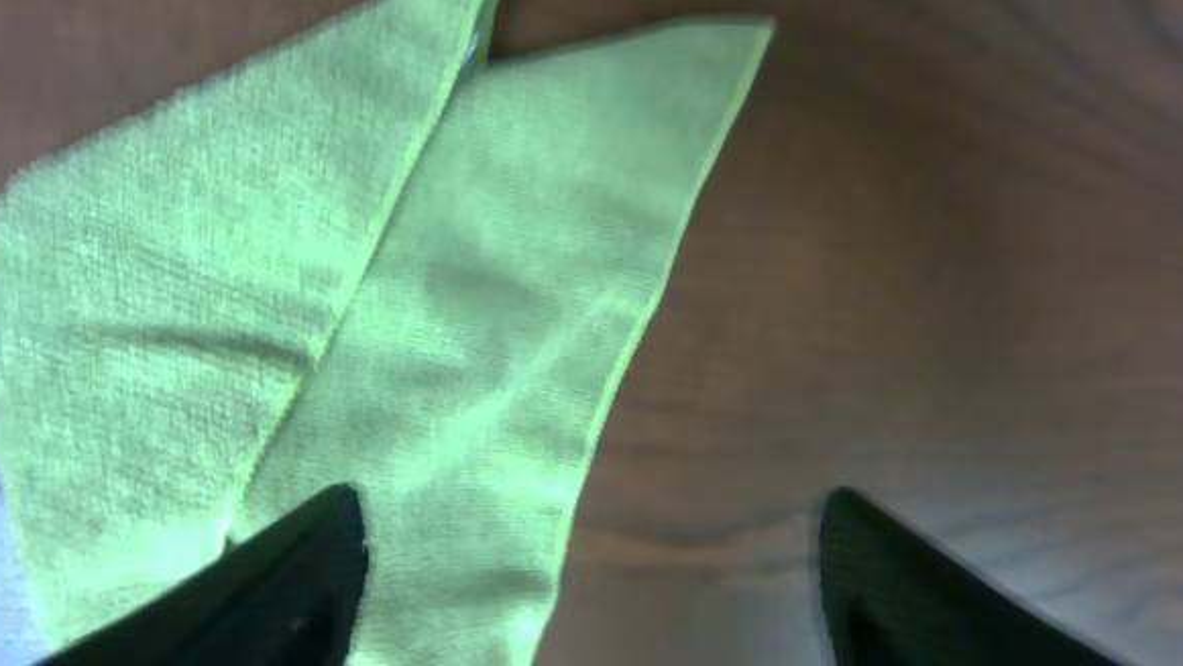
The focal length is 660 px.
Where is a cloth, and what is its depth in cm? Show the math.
Location: (326, 275)
Endpoints: (15, 183), (605, 407)
Apparent size = sqrt((605 - 15)^2 + (407 - 183)^2) = 631 px
True size ≈ 19.7 cm
Distance from the camera = focal length * true size / apparent size = 660 * 19.7 / 631 = 20.6 cm
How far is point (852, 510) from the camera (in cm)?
8.4
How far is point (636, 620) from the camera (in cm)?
26.3
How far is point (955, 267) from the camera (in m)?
0.27
